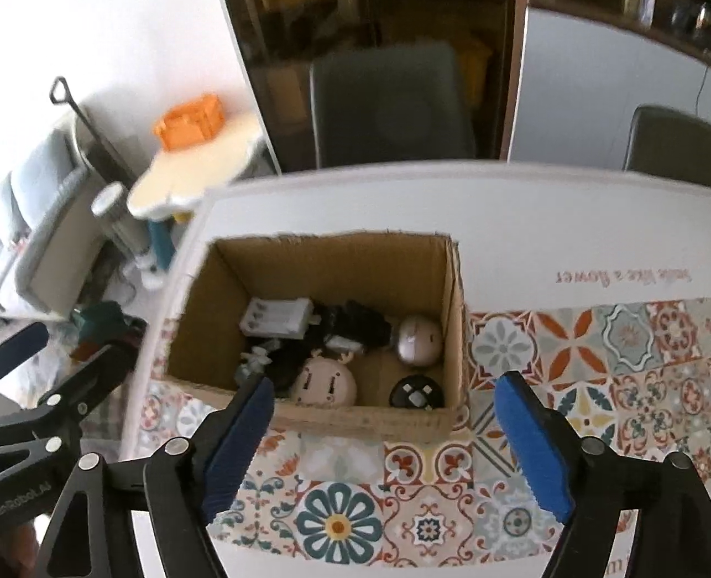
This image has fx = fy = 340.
What depth would a depth sensor at the camera report for pixel (194,458)?
Answer:
Close to 73 millimeters.
Relative to the camera, is pixel (495,87) farther off than pixel (476,409)?
Answer:
yes
Compare pixel (240,283) with pixel (419,492): which one is closer to the camera?
Answer:
pixel (419,492)
Range to pixel (497,126)?
Answer:
The camera is 1067 millimeters from pixel (497,126).
Looking at this photo, what's the depth of pixel (312,284)?
Answer:
Roughly 353 millimeters.
Q: distance between pixel (194,458) and pixel (240,283)?
Answer:
roughly 315 millimeters
